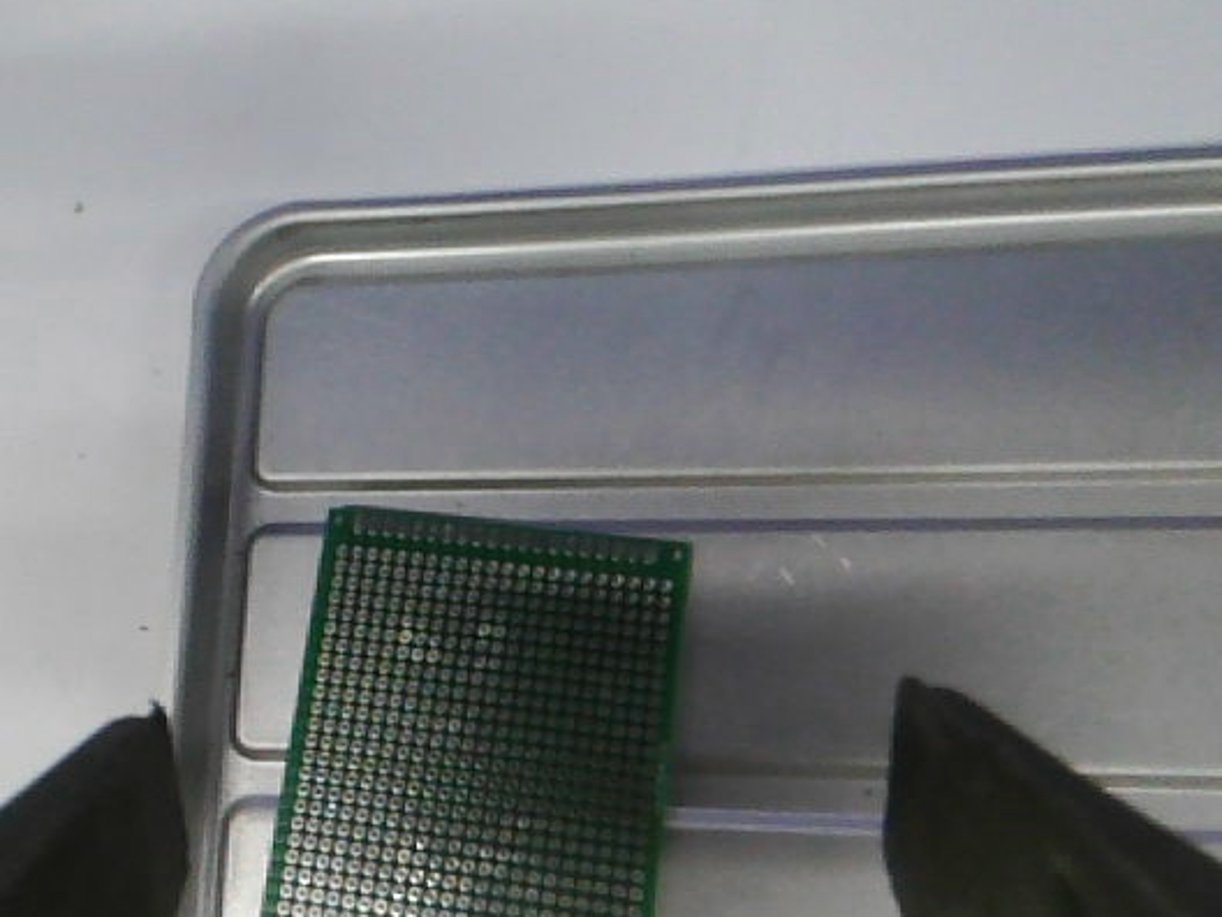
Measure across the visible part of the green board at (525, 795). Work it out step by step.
Actual size ≈ 5.9 cm
Edge pixels: (289, 768), (663, 811)
Size in pixels = √((663 − 289)² + (811 − 768)²) = 376 px
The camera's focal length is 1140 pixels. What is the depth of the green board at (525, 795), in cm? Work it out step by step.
Distance from the camera = focal length × actual size ÷ size in pixels = 1140 × 5.9 ÷ 376 = 17.9 cm
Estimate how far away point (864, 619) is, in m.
0.17
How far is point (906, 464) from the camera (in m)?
0.18
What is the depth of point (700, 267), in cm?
18.9
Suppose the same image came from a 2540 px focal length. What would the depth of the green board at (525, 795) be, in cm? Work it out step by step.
Distance from the camera = focal length × actual size ÷ size in pixels = 2540 × 5.9 ÷ 376 = 39.9 cm
